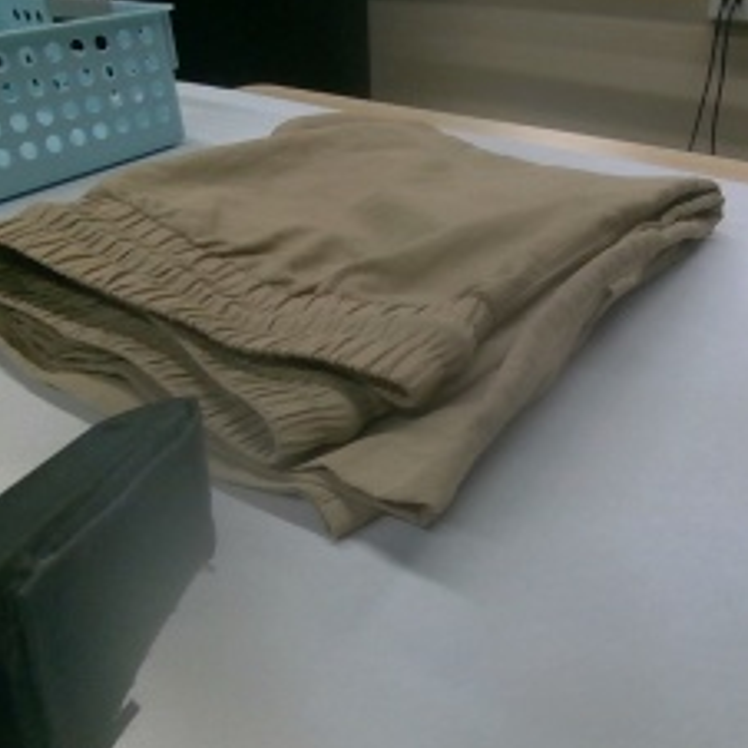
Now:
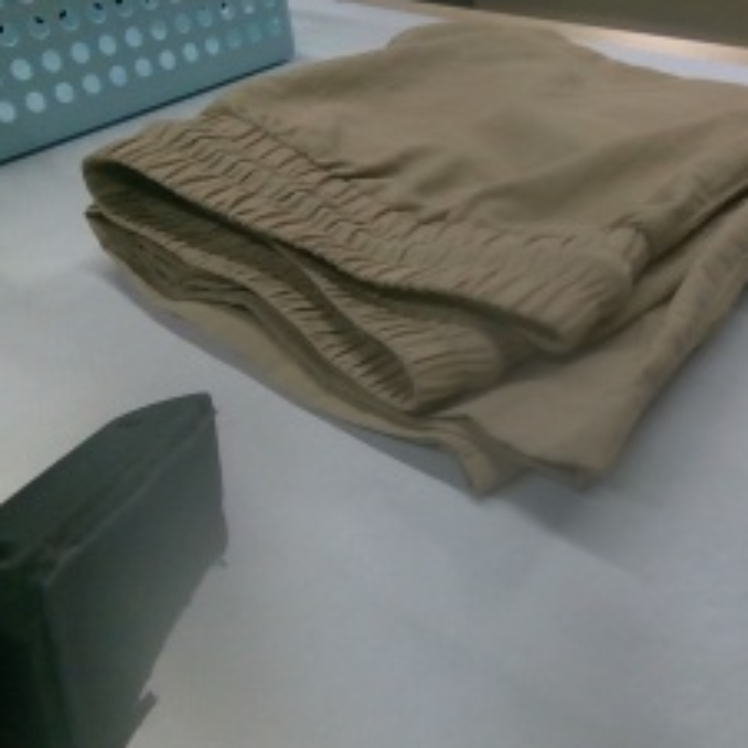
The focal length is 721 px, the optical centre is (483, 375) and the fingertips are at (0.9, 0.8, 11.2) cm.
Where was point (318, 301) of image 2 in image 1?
[190, 368]
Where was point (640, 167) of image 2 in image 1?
[491, 244]
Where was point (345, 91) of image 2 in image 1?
[227, 176]
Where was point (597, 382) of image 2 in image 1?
[442, 432]
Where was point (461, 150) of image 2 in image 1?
[333, 230]
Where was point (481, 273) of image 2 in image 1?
[339, 338]
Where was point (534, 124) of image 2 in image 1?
[401, 206]
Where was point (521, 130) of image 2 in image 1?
[388, 212]
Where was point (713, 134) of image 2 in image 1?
[555, 215]
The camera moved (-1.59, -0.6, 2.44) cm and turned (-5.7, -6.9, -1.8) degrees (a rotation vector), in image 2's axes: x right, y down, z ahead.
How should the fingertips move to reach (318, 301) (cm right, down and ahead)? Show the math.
Match in image 1: (190, 368)
Lens distortion: small
With the camera's turn undone = (190, 368) rotated by (5.7, 6.9, 1.8) degrees = (287, 290)
Shift in x = 287 − 318 = -31 px
Pixels from centre = 287 − 483 = -196 px
Depth = (focal length × move right − pixels from centre × move ahead) / shift = (721 × (-1.59) − (-196) × 2.44) / (-31) = (-1146.39 − (-478.24)) / (-31) = -668.15 / (-31) = 21.6 cm
Right of the camera = (x − centre x) × depth / focal length = (318 − 483) × 21.6 / 721 = -4.9 cm
Down from the camera = (y − centre y) × depth / focal length = (301 − 375) × 21.6 / 721 = -2.2 cm
From the fingertips = (right, down, depth) − fingertips = (-4.9, -2.2, 21.6) − (0.9, 0.8, 11.2) = (-5.8, -3.0, 10.4) cm
Would closing now pinch that exact spot? no
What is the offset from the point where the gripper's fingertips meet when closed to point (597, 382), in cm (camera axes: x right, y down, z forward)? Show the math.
Match in image 1: (442, 432)
Lens distortion: small
With the camera's turn undone = (442, 432) rotated by (5.7, 6.9, 1.8) degrees = (528, 360)
Shift in x = 528 − 597 = -69 px
Pixels from centre = 528 − 483 = 45 px
Depth = (focal length × move right − pixels from centre × move ahead) / shift = (721 × (-1.59) − 45 × 2.44) / (-69) = (-1146.39 − 109.8) / (-69) = -1256.19 / (-69) = 18.2 cm
Right of the camera = (x − centre x) × depth / focal length = (597 − 483) × 18.2 / 721 = 2.9 cm
Down from the camera = (y − centre y) × depth / focal length = (382 − 375) × 18.2 / 721 = 0.2 cm
From the fingertips = (right, down, depth) − fingertips = (2.9, 0.2, 18.2) − (0.9, 0.8, 11.2) = (2.0, -0.6, 7.0) cm
Would closing now pinch that exact spot? no
